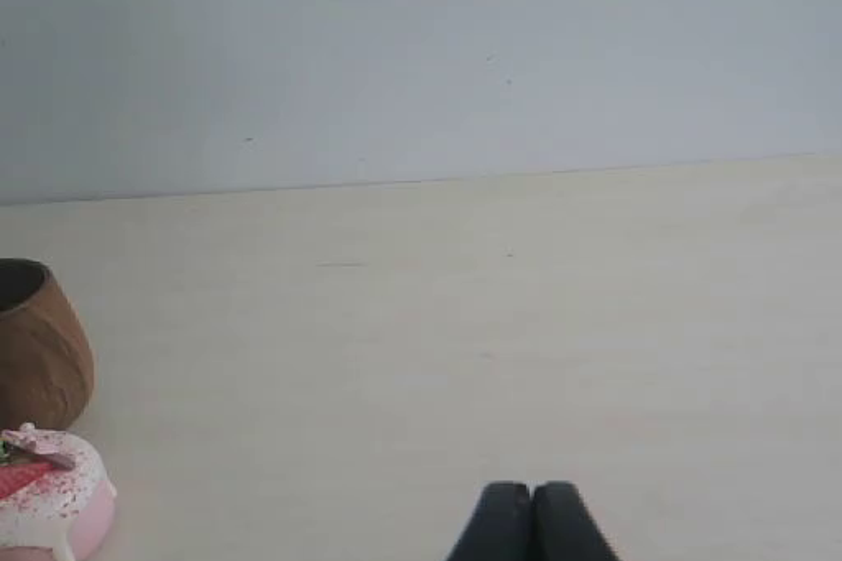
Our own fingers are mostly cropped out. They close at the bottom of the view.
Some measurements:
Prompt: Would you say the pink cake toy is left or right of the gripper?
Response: left

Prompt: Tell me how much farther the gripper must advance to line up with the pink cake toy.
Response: roughly 18 centimeters

